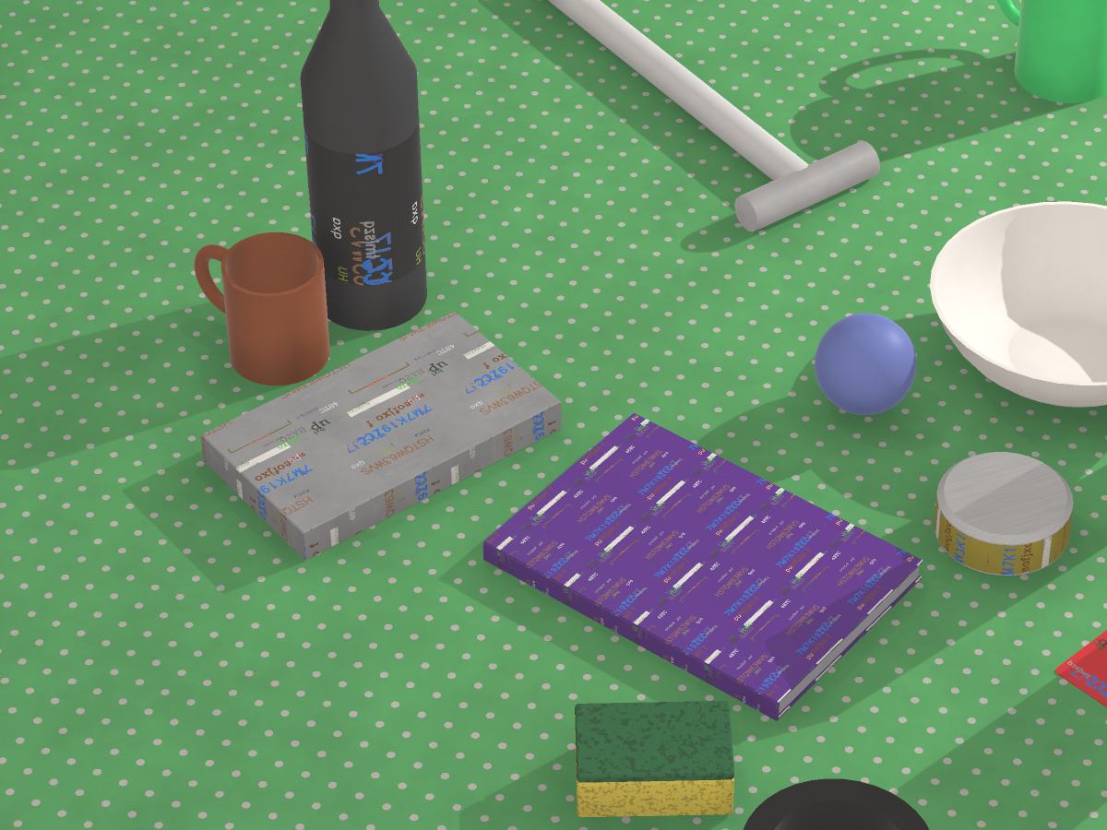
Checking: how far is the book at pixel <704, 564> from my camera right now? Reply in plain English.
Its depth is about 2.09 meters.
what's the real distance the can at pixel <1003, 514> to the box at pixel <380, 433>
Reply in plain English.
They're about 0.40 meters apart.
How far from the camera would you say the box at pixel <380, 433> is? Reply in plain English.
About 2.17 meters.
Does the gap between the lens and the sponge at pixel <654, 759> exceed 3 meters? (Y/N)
N
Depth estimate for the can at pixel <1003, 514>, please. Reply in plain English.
I'd say 2.10 meters.
